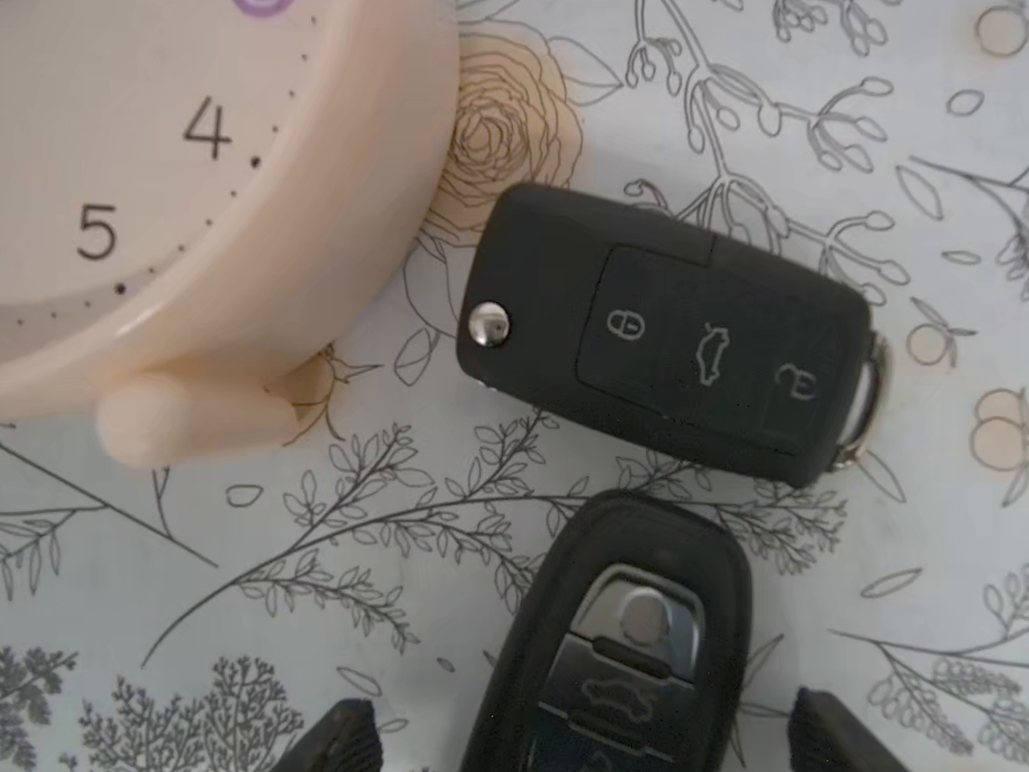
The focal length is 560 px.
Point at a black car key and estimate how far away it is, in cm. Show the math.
Position in the image: (591, 766)
Opposite edges: (490, 679), (722, 755)
Span in the image = √((722 - 490)² + (755 - 679)²) = 244 px
True span ≈ 3.8 cm
Distance from the camera = focal length × true span / span in the image = 560 × 3.8 / 244 = 8.7 cm
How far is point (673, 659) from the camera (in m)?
0.087
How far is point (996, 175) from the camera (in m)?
0.101
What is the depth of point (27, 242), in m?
0.080
